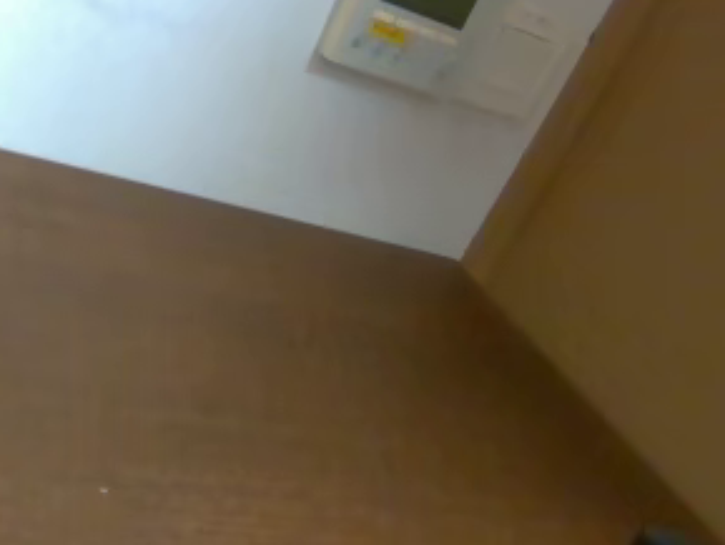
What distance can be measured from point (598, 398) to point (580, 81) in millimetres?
278

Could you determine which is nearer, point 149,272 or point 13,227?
point 13,227

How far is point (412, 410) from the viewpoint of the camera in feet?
1.75

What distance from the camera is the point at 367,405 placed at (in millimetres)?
512

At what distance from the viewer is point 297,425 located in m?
0.46

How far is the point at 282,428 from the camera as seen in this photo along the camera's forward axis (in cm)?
44.6

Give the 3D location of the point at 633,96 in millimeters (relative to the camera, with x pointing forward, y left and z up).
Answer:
(721, -214, 143)

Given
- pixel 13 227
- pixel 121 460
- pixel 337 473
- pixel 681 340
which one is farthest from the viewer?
pixel 681 340

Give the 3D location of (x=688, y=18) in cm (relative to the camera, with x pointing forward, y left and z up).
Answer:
(69.7, -24.7, 19.8)

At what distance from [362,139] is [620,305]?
0.799 ft

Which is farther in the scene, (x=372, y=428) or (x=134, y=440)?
(x=372, y=428)

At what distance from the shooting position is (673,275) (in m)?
0.65

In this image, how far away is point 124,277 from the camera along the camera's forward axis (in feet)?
1.65

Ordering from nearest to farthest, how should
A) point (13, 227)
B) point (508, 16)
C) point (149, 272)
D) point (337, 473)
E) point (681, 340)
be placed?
point (337, 473), point (13, 227), point (149, 272), point (681, 340), point (508, 16)

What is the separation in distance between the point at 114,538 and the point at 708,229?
1.598 ft

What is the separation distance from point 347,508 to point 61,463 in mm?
149

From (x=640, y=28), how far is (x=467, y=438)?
1.303ft

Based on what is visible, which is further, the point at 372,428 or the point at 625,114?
the point at 625,114

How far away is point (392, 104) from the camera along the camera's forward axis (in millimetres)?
708

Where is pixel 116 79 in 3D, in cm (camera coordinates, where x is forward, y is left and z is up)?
(58.8, 18.4, 14.5)

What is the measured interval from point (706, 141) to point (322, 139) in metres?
0.28

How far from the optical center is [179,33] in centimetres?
59.1

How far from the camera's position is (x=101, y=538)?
0.32 meters
